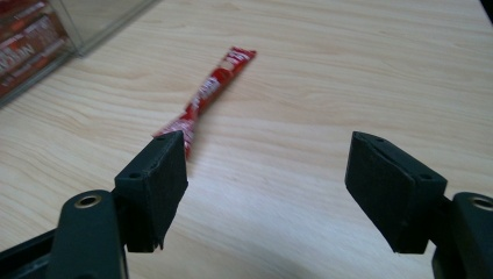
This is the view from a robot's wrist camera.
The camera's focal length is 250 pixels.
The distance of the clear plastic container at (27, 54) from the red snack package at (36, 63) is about 1.1 cm.
